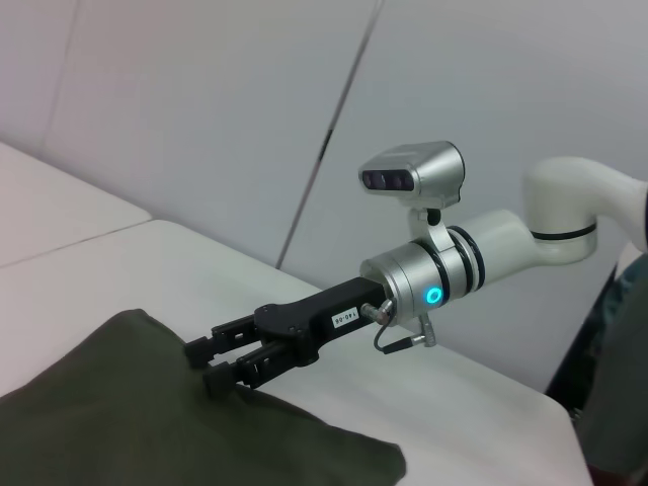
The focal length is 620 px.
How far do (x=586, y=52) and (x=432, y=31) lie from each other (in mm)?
178

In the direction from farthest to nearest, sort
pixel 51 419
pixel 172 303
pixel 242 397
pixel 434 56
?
1. pixel 434 56
2. pixel 172 303
3. pixel 242 397
4. pixel 51 419

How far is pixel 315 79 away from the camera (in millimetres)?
792

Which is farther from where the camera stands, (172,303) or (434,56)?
(434,56)

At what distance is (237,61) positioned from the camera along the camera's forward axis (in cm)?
80.7

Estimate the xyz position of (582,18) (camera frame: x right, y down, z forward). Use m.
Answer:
(0.305, -0.262, 0.716)

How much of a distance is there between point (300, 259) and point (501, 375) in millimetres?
304

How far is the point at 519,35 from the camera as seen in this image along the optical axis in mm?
733

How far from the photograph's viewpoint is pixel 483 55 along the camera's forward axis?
74.6 centimetres

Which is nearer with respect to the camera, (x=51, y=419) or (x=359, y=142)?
(x=51, y=419)

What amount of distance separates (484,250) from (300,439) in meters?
0.215

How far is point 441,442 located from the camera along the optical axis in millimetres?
578

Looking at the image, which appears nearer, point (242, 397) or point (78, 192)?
point (242, 397)

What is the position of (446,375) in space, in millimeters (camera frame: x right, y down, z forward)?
(152, 152, 731)

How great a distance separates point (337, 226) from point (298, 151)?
11.3cm

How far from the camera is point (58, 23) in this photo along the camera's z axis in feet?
2.767

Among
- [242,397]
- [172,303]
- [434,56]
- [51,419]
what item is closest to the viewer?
[51,419]

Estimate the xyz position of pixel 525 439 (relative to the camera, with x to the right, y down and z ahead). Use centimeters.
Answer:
(21.9, 20.3, 65.2)

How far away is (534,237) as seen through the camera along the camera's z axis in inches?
21.19

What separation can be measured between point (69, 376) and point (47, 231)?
27.9 centimetres

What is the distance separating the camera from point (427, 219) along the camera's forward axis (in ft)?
1.666

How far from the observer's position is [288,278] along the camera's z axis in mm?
829

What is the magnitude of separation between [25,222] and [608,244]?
2.244 feet
